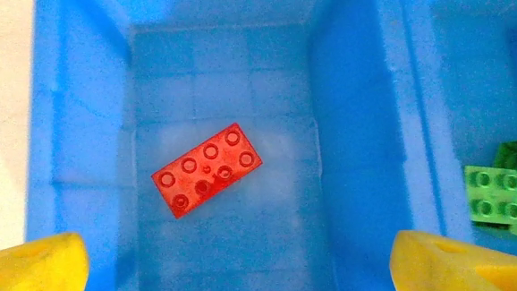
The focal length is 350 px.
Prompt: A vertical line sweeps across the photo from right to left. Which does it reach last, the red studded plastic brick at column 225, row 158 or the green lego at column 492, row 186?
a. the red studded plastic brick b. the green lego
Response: a

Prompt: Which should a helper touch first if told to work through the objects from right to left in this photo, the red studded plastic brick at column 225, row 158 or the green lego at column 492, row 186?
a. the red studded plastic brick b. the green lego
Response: b

